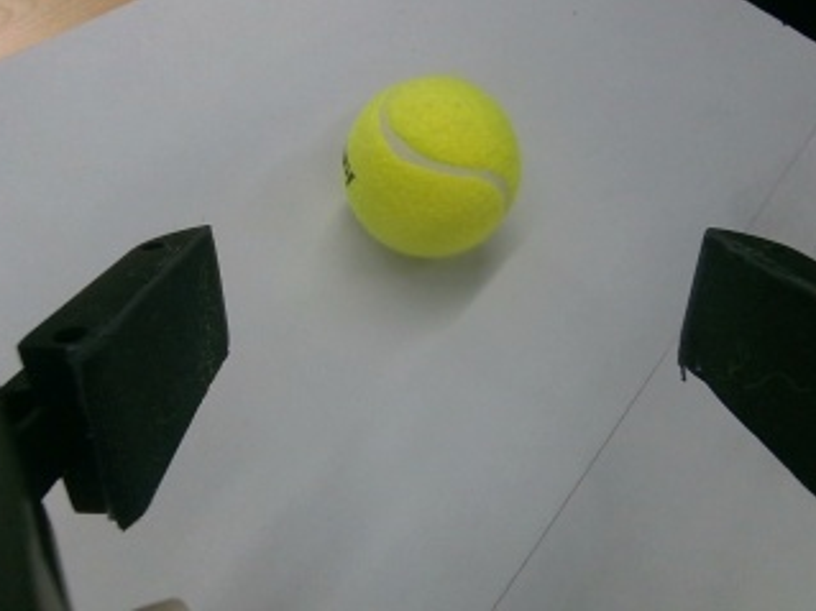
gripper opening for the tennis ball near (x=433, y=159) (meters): 0.062
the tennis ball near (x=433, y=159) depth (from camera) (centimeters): 18.1
